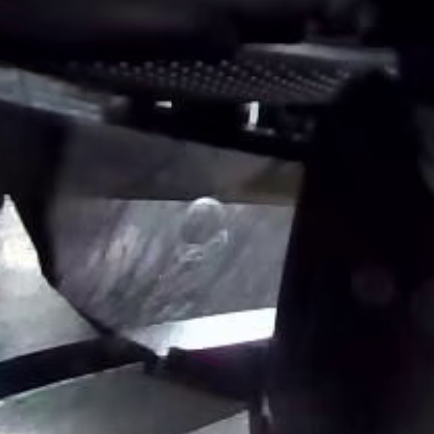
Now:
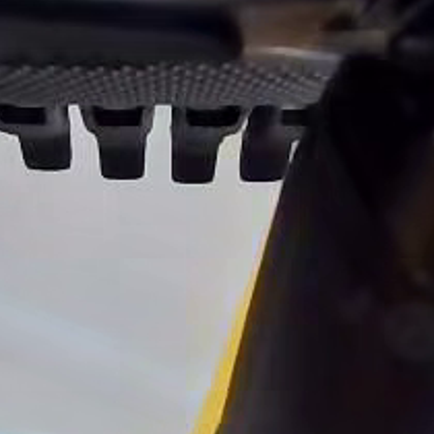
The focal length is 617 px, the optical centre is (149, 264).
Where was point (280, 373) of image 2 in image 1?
on the gripper
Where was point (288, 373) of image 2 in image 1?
on the gripper
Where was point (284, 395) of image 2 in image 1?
on the gripper
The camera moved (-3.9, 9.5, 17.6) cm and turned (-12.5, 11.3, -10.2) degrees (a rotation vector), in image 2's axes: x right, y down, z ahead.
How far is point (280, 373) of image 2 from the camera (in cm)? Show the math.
Match in image 1: it moves with the camera, so can't triangulate
Estimated depth: about 6.2 cm
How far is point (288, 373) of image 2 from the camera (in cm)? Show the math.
Match in image 1: it moves with the camera, so can't triangulate
Estimated depth: about 6.0 cm
